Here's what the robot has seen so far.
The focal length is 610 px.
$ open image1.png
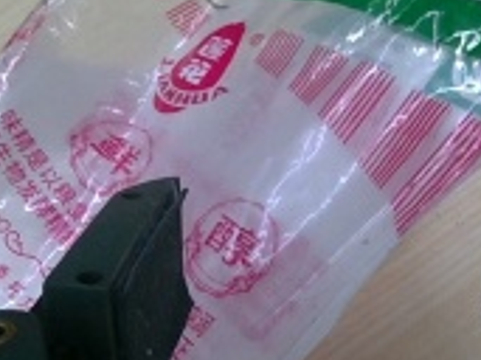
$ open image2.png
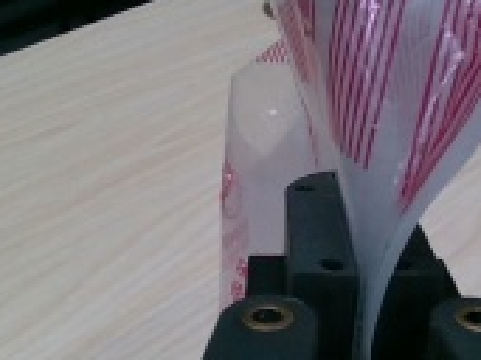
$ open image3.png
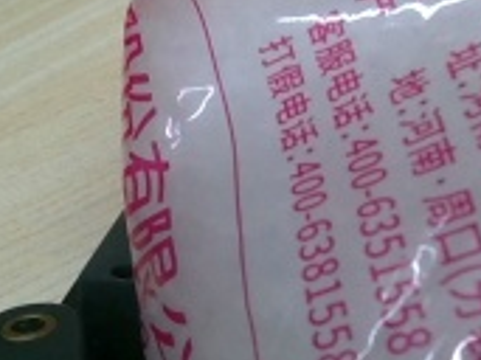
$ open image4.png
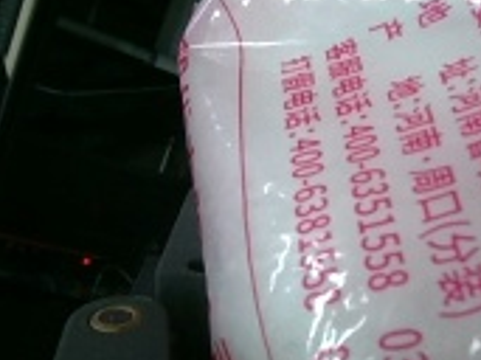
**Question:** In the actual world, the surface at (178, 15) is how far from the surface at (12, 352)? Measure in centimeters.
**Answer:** I get 95 cm.

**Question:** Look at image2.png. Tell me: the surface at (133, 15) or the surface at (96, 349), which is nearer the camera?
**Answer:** Going with the surface at (96, 349).

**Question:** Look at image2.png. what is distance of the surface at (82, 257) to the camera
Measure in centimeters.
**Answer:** Depth: 34 cm.

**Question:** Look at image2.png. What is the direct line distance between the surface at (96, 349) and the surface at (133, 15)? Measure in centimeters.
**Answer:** Somewhere around 31 cm.

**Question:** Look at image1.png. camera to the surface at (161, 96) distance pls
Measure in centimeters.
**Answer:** 15 cm.

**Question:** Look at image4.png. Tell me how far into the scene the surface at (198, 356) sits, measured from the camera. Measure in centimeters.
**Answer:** The camera is 9 cm from the surface at (198, 356).

